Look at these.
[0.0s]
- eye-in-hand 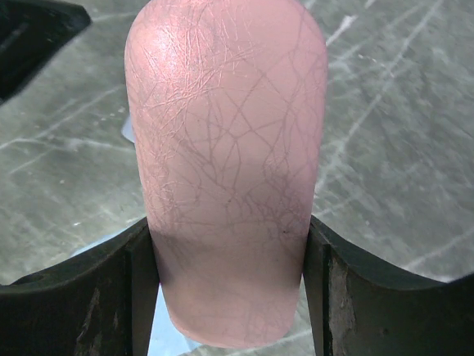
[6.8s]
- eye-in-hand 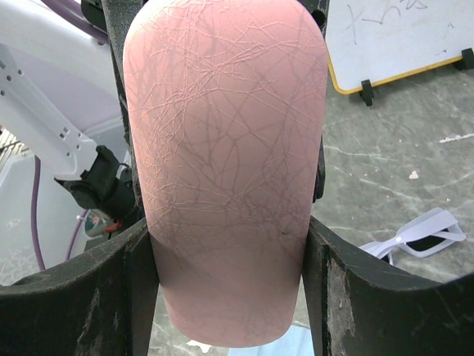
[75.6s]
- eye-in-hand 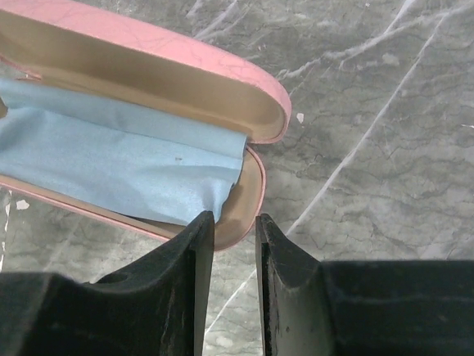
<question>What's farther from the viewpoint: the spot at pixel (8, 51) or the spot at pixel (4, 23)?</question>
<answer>the spot at pixel (8, 51)</answer>
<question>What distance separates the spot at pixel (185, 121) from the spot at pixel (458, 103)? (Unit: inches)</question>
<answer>5.6 in</answer>
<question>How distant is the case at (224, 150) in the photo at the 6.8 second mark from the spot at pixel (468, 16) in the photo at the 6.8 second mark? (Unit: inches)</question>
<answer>22.4 in</answer>
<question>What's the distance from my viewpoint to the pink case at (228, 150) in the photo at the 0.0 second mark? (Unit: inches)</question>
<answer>3.8 in</answer>
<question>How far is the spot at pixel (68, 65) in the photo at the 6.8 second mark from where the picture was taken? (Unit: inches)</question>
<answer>11.3 in</answer>
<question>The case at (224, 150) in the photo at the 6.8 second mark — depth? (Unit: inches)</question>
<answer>3.8 in</answer>
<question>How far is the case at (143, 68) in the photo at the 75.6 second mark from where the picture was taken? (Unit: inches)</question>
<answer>5.5 in</answer>
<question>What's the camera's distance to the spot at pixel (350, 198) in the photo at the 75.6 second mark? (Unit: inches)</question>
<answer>6.9 in</answer>
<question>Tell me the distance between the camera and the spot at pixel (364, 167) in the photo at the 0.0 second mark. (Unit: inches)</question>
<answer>11.6 in</answer>
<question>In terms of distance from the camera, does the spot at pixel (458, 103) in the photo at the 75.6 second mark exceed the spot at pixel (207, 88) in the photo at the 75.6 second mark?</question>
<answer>yes</answer>
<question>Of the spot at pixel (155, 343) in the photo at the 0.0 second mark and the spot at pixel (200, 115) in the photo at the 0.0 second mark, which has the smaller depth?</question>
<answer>the spot at pixel (200, 115) in the photo at the 0.0 second mark</answer>
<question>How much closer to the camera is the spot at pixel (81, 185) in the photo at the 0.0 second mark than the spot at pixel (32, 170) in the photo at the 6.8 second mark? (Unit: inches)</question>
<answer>20.4 in</answer>
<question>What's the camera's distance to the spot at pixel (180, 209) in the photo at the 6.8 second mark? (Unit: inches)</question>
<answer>4.2 in</answer>
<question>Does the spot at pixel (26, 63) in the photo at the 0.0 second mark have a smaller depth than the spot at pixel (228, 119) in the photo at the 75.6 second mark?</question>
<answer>no</answer>
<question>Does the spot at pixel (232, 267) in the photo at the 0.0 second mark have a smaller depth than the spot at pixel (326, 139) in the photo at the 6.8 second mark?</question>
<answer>yes</answer>
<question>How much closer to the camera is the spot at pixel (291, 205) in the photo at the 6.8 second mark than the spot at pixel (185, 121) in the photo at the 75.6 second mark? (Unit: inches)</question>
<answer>2.2 in</answer>
